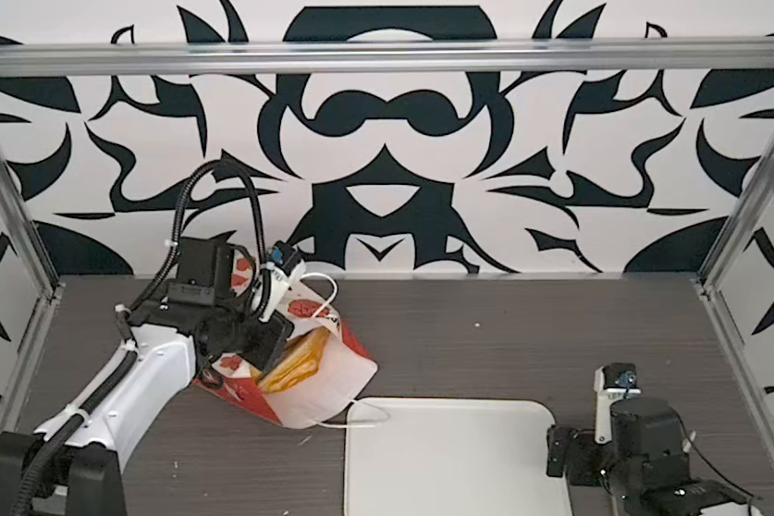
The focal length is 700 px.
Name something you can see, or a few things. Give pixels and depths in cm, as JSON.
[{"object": "white plastic tray", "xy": [473, 472], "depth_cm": 98.1}]
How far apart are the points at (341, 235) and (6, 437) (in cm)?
78.5
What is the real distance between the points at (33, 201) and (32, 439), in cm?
75.6
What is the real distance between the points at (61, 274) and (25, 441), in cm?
84.8
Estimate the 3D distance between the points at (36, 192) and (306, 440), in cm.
60.1
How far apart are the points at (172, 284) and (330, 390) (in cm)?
38.1
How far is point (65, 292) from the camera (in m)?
1.225
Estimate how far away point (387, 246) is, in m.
1.228
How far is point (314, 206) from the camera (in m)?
1.164
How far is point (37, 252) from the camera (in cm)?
119.8
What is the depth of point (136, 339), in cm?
64.1
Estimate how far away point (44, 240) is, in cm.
122.0
